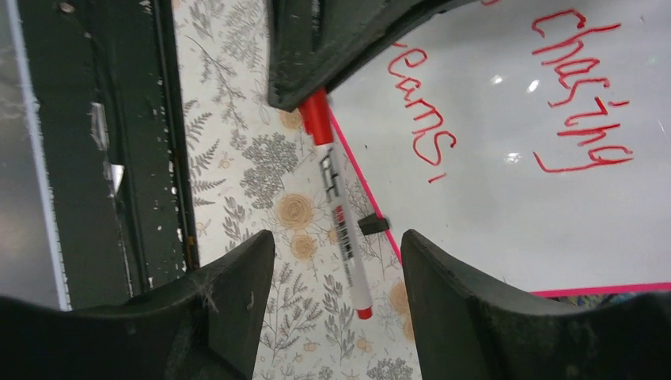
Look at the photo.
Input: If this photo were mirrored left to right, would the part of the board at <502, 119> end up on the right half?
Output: no
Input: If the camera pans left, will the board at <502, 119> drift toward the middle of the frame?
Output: no
